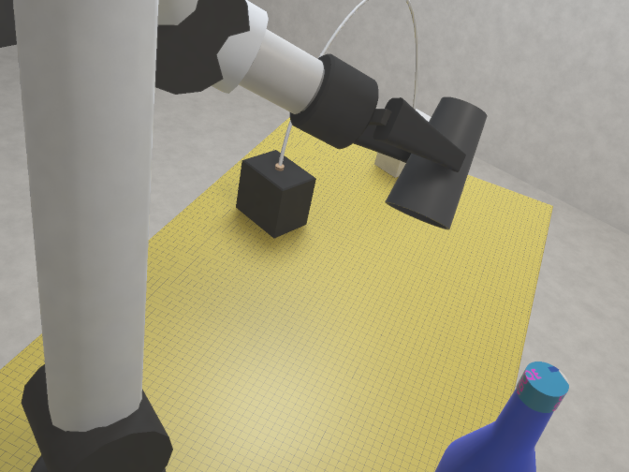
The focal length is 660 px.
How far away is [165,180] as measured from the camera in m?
2.621

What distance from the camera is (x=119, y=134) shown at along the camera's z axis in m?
0.368

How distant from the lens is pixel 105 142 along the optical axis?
366 millimetres

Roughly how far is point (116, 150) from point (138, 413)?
0.826 ft

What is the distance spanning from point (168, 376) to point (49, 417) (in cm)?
23.3

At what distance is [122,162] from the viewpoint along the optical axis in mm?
380

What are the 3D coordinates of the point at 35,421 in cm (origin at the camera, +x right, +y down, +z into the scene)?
(-22.7, 15.1, 54.5)

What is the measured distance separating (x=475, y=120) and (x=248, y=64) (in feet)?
0.723

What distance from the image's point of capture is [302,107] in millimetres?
537

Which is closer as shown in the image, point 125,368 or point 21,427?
point 125,368

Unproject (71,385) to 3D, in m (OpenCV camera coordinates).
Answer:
(-0.175, 0.107, 0.483)

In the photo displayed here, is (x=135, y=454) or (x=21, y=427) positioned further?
(x=21, y=427)

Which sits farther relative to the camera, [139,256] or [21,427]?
[21,427]

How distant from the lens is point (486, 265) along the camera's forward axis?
1042 mm

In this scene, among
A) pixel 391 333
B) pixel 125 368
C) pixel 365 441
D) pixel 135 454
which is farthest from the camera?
pixel 391 333

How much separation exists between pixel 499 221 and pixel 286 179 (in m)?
0.414

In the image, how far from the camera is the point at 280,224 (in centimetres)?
98.6

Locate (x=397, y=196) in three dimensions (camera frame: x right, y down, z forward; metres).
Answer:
(0.075, -0.036, 0.597)

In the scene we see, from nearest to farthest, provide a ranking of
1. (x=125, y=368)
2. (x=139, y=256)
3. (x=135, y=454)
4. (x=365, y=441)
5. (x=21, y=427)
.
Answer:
(x=139, y=256) < (x=125, y=368) < (x=135, y=454) < (x=21, y=427) < (x=365, y=441)

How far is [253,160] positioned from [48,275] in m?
0.585

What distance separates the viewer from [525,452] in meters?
0.461

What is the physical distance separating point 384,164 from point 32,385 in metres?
0.791

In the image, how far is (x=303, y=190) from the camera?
98.1 cm
